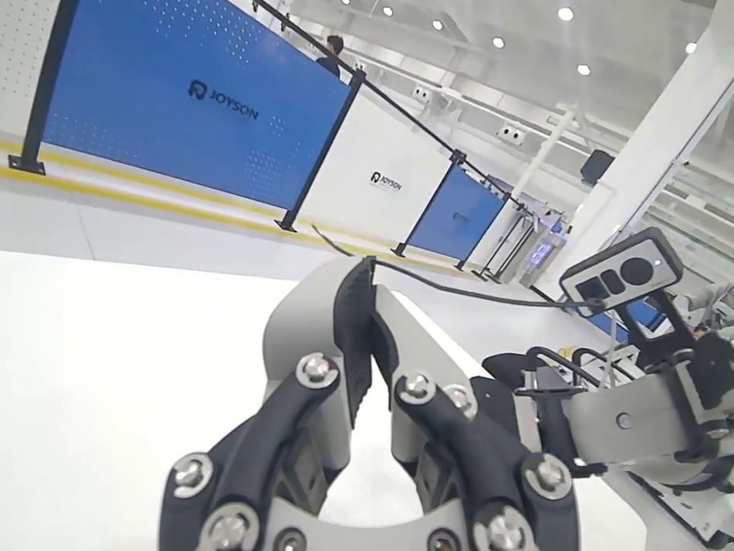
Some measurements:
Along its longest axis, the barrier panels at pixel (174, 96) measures 1.45 m.
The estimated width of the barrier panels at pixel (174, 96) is 0.95 m.
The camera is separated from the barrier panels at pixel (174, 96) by 1.86 m.
